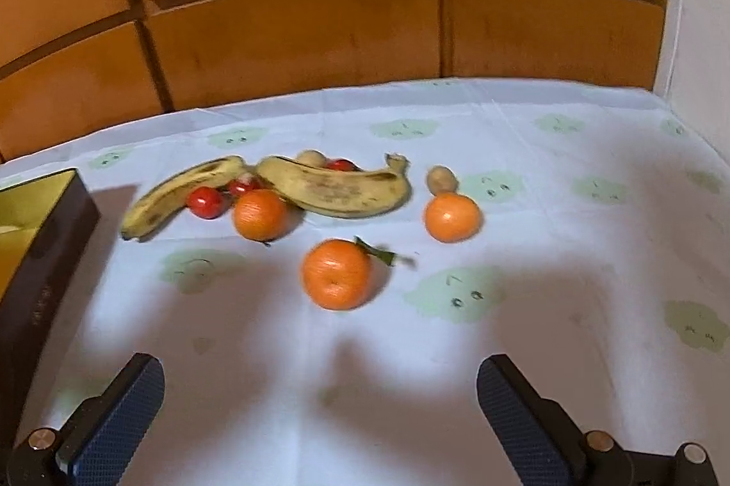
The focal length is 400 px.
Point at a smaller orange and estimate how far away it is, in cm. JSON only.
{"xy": [454, 217], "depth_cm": 25.2}
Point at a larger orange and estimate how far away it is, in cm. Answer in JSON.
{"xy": [336, 269], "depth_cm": 21.8}
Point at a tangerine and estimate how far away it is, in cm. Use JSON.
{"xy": [262, 211], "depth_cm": 27.4}
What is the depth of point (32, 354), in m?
0.216
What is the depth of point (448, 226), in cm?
25.4
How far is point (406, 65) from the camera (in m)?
0.470
